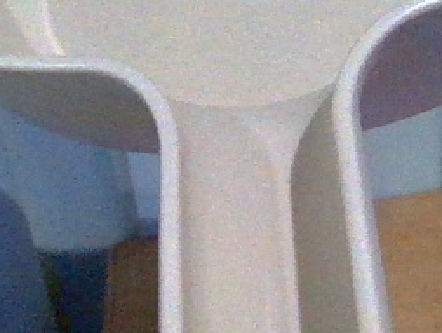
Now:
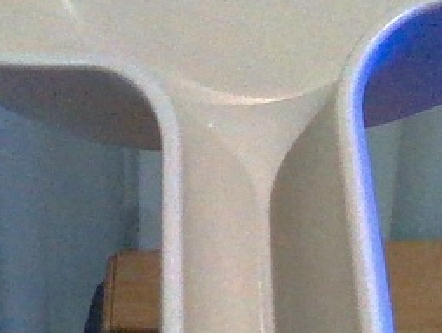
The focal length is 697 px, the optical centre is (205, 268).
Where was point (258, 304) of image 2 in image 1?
moved
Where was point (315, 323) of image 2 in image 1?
moved
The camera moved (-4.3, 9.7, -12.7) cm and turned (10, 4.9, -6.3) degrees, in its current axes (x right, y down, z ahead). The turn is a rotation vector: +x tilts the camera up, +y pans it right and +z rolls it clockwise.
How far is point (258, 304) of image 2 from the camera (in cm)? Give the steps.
Match in image 1: it moved, so can't triangulate
Depth: about 10.6 cm
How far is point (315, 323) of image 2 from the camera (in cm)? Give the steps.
Match in image 1: it moved, so can't triangulate
Depth: about 9.1 cm
